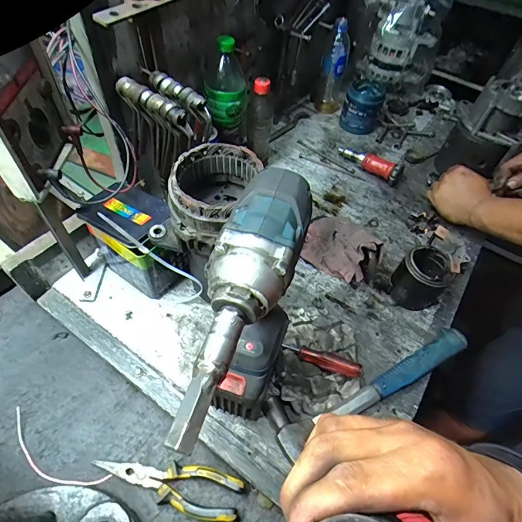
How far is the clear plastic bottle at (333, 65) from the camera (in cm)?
85.6
